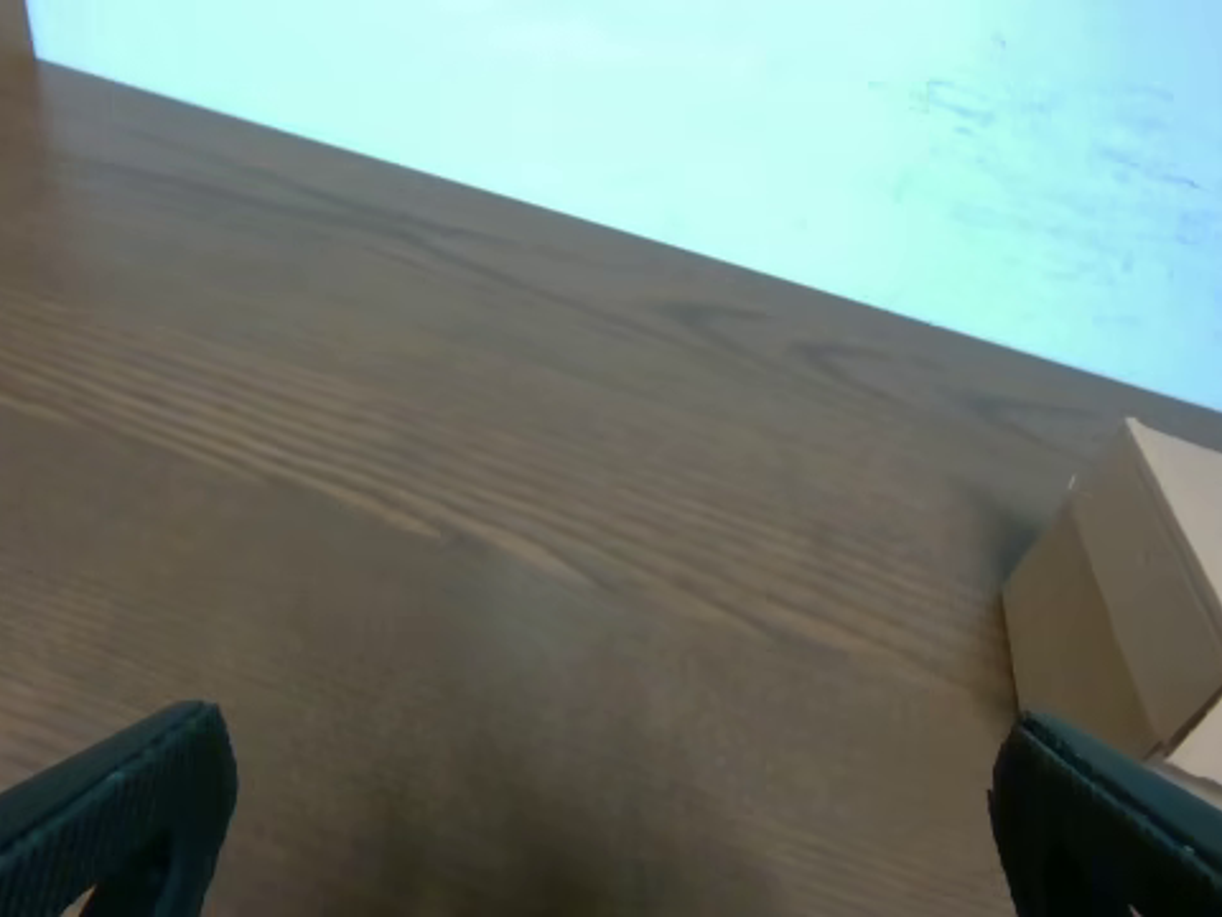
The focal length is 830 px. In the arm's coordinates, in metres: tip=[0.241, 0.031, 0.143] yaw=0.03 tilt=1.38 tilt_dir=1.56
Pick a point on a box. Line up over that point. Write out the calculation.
Box: at (1210, 589)
Going straight down, the gripper lands: below the picture
Gap right in the picture ≈ 0.189 m
Gap up in the picture ≈ 0.112 m
Picture right, in the arm's axes = (cos(yaw), sin(yaw)) = (cos(0.03), sin(0.03)) = (1.000, 0.030)
Picture up, in the arm's axes = (-sin(yaw), cos(yaw)) = (-0.030, 1.000)
Move = gap right × picture right + gap up × picture up = 0.189 × (1.000, 0.030) + 0.112 × (-0.030, 1.000) = (0.186, 0.118) m
New position = tip + move = (0.241, 0.031) + (0.186, 0.118) = (0.427, 0.149) m
Length of the move = √(0.186² + 0.118²) = 0.220 m
Lined up to begin with (within 0.02 m)? 0.220 ≥ 0.02, so no
